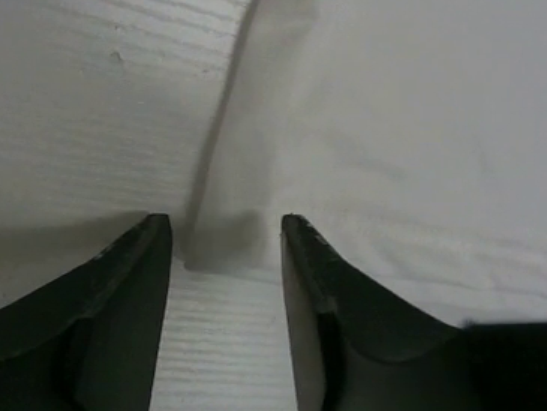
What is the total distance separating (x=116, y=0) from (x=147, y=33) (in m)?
0.01

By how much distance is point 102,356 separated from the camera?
87 millimetres

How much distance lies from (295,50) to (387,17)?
0.03 meters

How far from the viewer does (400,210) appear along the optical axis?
190 millimetres

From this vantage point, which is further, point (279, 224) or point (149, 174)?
point (279, 224)

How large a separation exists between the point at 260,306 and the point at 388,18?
93mm

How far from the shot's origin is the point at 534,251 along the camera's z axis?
0.23m

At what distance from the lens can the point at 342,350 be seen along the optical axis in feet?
0.23

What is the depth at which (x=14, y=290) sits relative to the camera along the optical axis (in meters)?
0.14

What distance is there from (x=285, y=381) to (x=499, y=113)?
0.375 feet

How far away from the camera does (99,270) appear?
0.10 meters

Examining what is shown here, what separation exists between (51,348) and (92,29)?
0.289ft

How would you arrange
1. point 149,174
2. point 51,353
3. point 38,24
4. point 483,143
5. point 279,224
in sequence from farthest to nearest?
point 483,143 → point 279,224 → point 149,174 → point 38,24 → point 51,353

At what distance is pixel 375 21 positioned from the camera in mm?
169

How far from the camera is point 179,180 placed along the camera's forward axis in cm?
15.2

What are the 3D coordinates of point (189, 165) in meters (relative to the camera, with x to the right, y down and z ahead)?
(-0.022, -0.011, 0.152)

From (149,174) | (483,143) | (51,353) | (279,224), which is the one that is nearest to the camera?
(51,353)

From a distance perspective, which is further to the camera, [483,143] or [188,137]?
[483,143]

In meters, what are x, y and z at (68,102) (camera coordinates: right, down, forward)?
(-0.048, -0.024, 0.134)

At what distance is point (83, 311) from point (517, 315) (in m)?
0.19

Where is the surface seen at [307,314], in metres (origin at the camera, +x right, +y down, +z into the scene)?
(0.005, 0.017, 0.097)

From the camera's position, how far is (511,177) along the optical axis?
211mm
